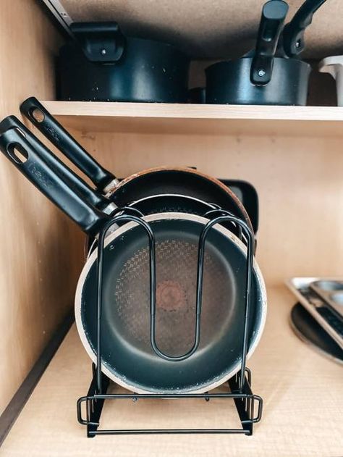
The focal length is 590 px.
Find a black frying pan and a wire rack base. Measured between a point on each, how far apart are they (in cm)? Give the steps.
Black frying pan: pixel (137, 179), depth ≈ 88.5 cm
Wire rack base: pixel (234, 394), depth ≈ 74.0 cm
Difference across the image ≈ 31.1 cm
Depth difference = 88.5 - 74.0 = 14.5 cm
Distance = √(difference across the image² + depth difference²) = √(31.1² + 14.5²) = 34.3 cm
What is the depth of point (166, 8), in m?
0.806
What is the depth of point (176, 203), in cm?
82.6
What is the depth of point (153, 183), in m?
0.896
